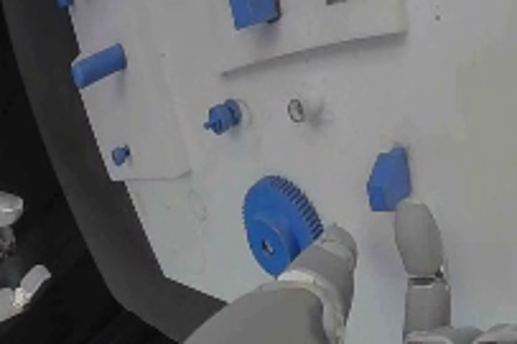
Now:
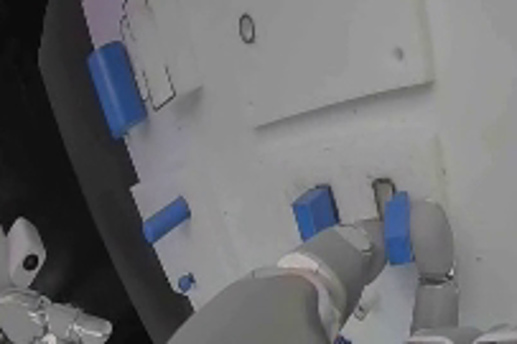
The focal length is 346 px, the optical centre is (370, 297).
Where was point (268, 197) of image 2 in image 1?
[205, 4]
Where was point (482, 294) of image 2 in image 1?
[441, 65]
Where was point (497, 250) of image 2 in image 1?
[458, 2]
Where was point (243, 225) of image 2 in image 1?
[179, 61]
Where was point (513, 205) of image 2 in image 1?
out of view
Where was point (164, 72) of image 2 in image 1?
out of view
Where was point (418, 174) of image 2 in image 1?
out of view
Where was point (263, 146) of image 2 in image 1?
out of view
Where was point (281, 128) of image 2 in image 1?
out of view
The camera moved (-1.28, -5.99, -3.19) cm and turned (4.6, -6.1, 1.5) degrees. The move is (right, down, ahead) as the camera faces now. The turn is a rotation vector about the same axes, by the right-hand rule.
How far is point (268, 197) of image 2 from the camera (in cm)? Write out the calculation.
In image 1: (205, 4)
Lens distortion: too large to triangulate
Depth by eye ≈ 18.8 cm
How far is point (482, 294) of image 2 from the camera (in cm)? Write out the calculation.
In image 1: (441, 65)
Lens distortion: too large to triangulate
Depth by eye ≈ 15.1 cm
